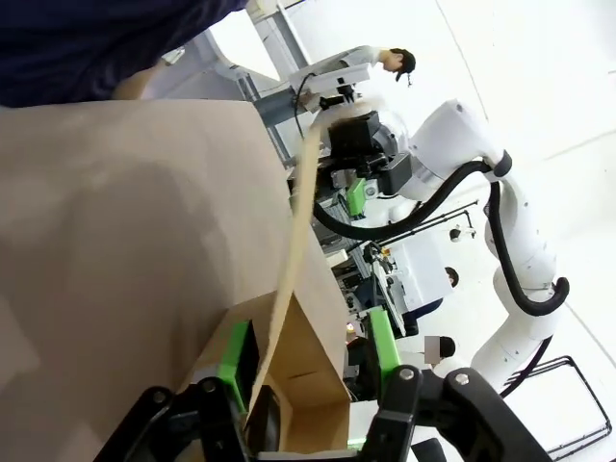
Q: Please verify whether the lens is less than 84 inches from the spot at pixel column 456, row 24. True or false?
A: false
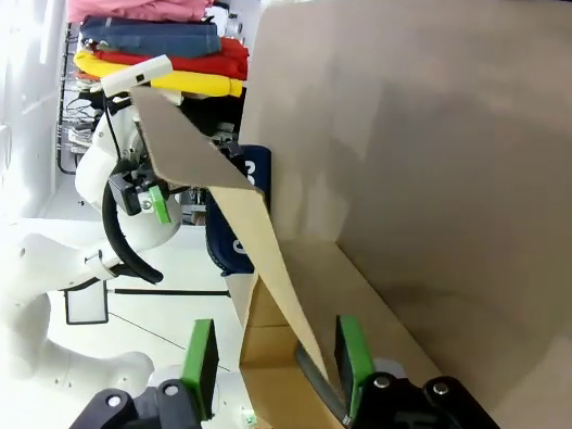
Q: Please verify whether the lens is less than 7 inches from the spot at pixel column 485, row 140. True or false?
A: false
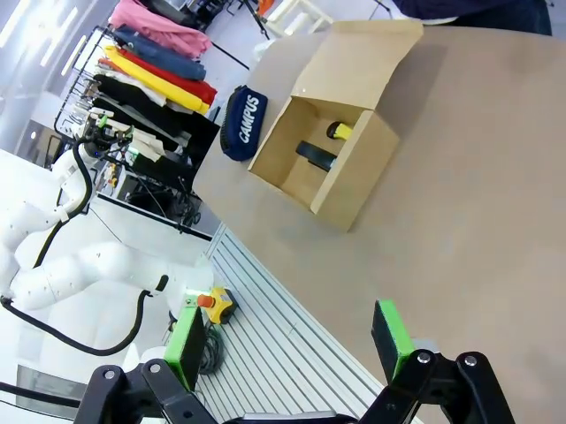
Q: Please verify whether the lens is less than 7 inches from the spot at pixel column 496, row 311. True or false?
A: false
